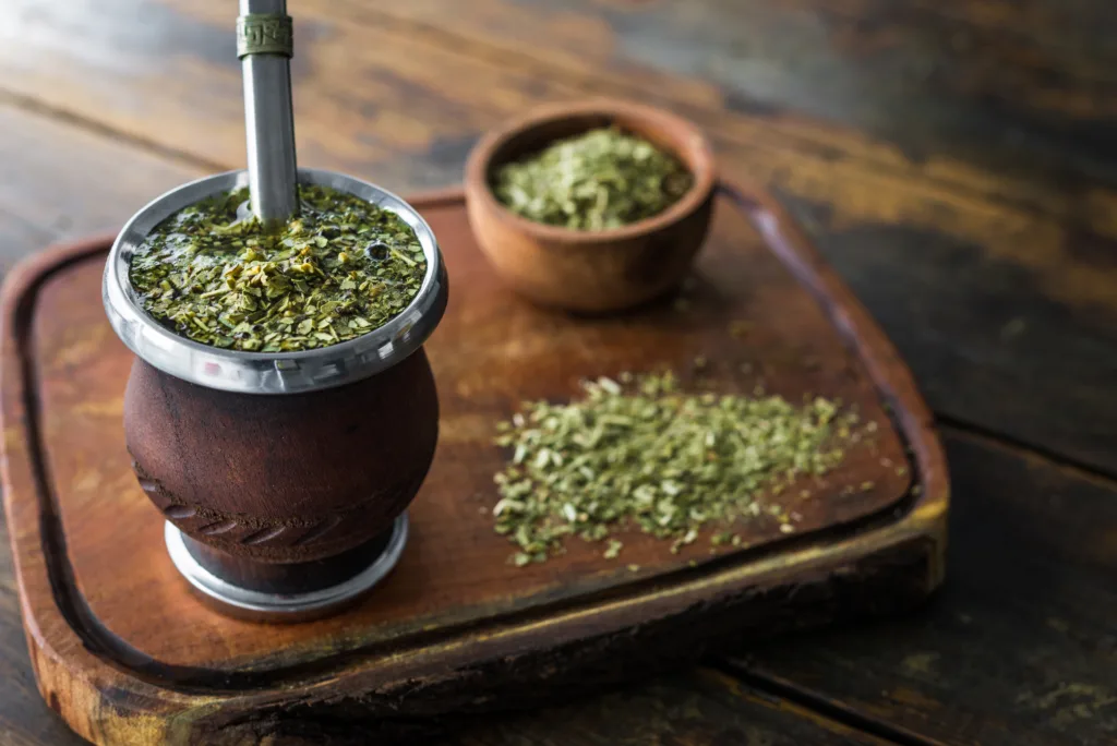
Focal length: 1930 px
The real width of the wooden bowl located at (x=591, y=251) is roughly 7.8 cm.
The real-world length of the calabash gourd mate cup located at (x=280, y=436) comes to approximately 11.6 cm.
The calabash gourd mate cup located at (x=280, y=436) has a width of 7.9 cm.
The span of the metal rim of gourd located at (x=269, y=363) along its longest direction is 8.4 cm.
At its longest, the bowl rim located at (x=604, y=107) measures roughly 8.4 cm.
